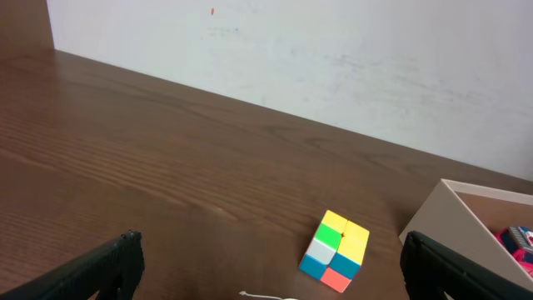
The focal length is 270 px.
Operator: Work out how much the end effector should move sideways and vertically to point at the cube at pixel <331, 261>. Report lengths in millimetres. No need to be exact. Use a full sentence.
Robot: The end effector points straight at the cube at pixel <331, 261> after shifting 62 mm right and 138 mm down.
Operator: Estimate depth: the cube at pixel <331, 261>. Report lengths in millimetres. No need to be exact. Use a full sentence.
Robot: The depth of the cube at pixel <331, 261> is 260 mm.
